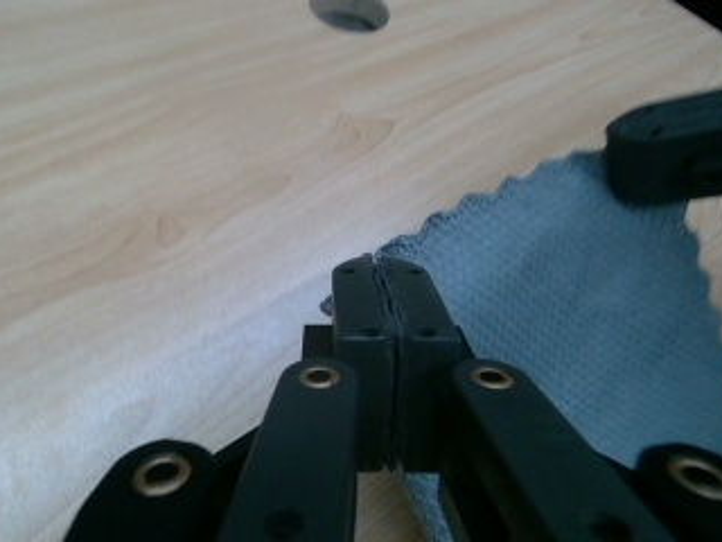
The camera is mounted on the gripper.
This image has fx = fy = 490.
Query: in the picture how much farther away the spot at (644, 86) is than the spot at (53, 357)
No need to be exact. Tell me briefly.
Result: The spot at (644, 86) sits 164 millimetres further back.
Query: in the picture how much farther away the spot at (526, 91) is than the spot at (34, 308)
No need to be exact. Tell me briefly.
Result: The spot at (526, 91) sits 129 millimetres further back.
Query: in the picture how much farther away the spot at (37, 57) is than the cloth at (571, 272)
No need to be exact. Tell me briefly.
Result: The spot at (37, 57) sits 88 millimetres further back.
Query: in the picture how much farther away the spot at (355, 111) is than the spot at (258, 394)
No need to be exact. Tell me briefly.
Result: The spot at (355, 111) sits 86 millimetres further back.
